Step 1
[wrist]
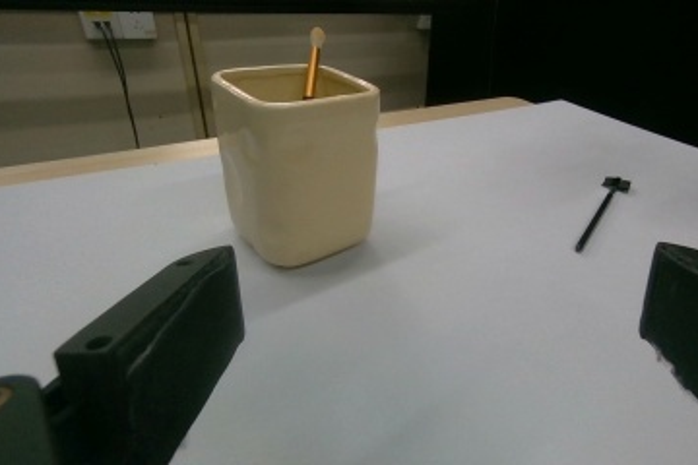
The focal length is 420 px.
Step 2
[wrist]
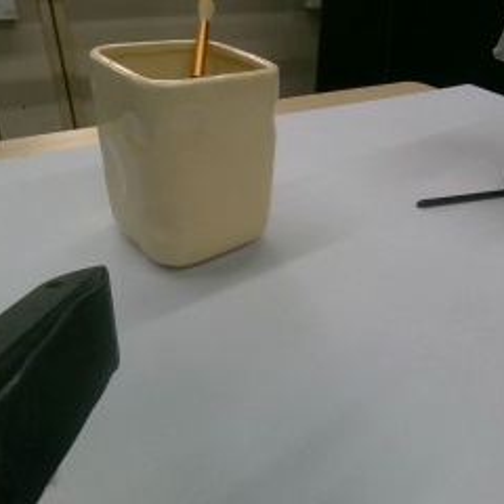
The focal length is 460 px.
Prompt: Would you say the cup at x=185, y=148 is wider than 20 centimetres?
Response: no

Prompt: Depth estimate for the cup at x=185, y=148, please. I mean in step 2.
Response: 22.4 centimetres

